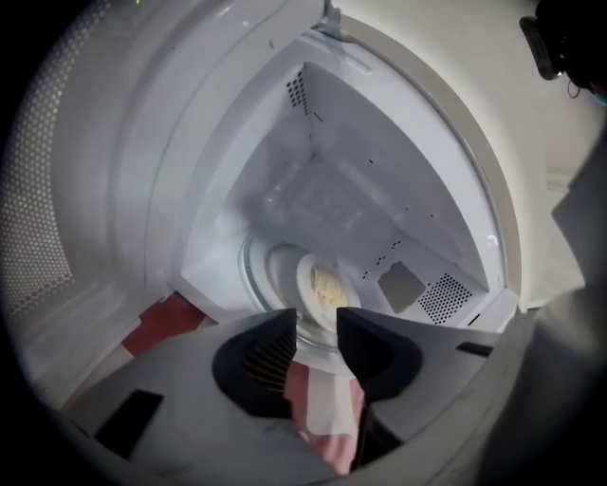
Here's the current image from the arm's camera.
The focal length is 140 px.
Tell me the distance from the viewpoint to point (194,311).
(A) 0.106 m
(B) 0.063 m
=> A
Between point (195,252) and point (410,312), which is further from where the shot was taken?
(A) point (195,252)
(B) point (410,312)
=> B
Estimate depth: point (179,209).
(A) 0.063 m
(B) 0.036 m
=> A
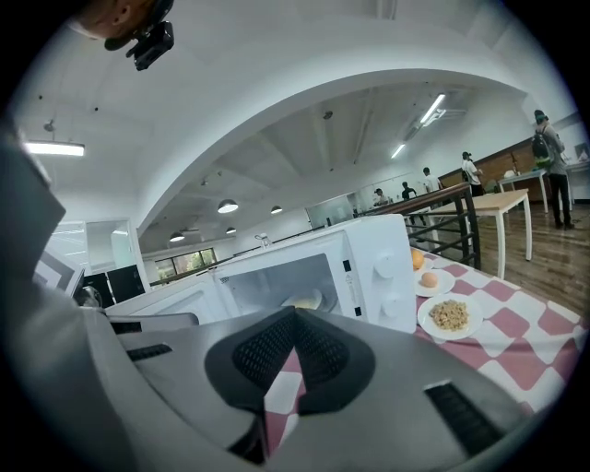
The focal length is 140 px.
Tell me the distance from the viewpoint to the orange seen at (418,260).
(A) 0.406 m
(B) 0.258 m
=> A
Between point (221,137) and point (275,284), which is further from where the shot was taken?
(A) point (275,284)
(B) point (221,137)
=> B
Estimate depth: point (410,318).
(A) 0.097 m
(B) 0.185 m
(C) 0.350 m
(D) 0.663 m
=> B
